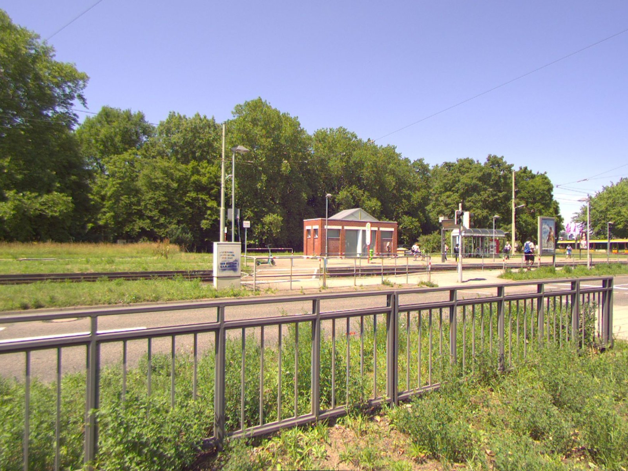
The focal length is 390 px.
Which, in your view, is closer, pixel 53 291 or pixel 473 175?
pixel 53 291

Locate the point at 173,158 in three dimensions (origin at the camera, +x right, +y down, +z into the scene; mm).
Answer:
(-20799, -10921, 57282)

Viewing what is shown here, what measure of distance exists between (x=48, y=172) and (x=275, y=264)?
30.5m

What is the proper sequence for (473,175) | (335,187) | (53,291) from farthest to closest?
(335,187), (473,175), (53,291)

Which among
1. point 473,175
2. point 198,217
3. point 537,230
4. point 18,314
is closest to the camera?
point 18,314

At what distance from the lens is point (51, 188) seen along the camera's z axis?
37.5 meters

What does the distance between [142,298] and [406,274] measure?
1130cm

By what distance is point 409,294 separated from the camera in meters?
11.9

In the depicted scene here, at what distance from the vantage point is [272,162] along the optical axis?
56.5 m

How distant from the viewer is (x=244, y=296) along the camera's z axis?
1098cm

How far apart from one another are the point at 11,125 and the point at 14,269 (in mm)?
30841

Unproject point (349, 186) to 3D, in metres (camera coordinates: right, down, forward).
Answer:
(6.23, -8.14, 67.31)

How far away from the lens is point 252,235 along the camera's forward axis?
54.6 meters

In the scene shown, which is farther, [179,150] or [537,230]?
[179,150]

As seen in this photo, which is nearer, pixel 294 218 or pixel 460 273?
pixel 460 273

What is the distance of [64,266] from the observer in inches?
666

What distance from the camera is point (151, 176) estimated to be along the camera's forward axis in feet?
162

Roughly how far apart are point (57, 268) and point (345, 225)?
22.2 m

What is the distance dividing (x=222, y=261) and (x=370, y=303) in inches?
177

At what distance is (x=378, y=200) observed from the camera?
6846 cm

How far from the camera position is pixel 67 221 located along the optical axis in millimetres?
38817

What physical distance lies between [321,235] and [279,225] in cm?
2628

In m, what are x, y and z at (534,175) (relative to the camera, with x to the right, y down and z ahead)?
(41.96, -11.01, 73.33)
